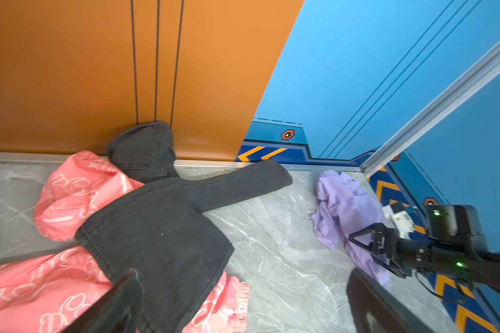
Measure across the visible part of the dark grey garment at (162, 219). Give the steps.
Actual size ≈ 20.4 cm
Edges: (126, 194), (226, 264)
Size in the image = √((226 - 126)² + (264 - 194)²) = 122 px
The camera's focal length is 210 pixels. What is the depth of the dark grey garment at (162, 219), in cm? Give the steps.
Distance = focal length · actual size / size in the image = 210 · 20.4 / 122 = 35.1 cm
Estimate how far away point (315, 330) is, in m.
0.450
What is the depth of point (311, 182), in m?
0.717
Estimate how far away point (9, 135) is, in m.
0.439
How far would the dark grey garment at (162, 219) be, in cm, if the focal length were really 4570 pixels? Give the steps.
Distance = focal length · actual size / size in the image = 4570 · 20.4 / 122 = 764.2 cm
